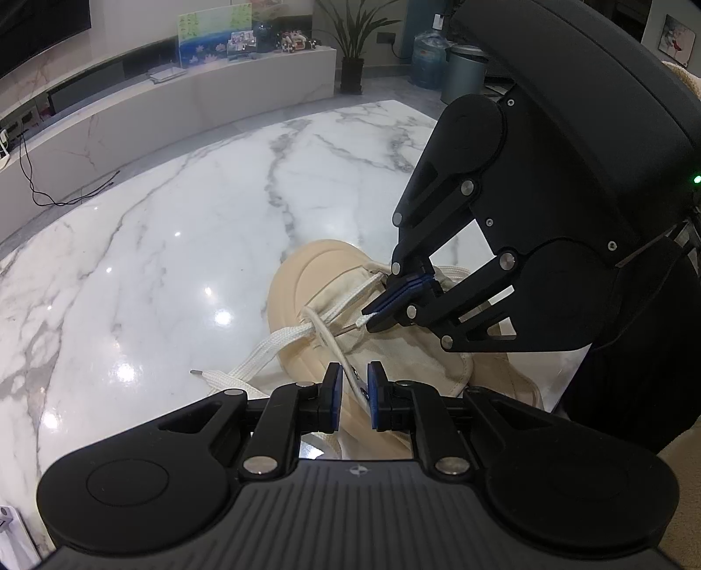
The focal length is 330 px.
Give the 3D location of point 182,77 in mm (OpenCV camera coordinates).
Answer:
(-746, -920, 1034)

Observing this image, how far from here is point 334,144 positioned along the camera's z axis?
1.548ft

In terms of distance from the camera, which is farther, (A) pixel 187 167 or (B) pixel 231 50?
(B) pixel 231 50

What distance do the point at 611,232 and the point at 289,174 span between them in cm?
39.6

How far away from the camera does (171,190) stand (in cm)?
37.8

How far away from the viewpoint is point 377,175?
42.7 centimetres

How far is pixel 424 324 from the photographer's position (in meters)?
0.159

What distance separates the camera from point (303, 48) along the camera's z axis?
1.326 meters

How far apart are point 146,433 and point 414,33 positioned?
2587 millimetres

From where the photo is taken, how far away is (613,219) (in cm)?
8.3

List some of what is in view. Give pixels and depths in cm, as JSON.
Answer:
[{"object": "beige canvas shoe", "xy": [307, 285], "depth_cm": 22.9}, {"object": "white marble table", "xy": [175, 263], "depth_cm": 30.4}]

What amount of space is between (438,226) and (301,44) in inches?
67.75

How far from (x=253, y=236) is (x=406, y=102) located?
174.5 cm

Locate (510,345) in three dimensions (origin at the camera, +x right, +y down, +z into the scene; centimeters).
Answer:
(6.2, 2.2, 12.1)

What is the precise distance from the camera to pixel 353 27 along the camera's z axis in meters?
1.384

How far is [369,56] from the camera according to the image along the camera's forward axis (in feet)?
5.934

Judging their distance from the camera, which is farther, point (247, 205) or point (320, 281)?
point (247, 205)

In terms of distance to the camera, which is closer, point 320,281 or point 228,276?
point 320,281
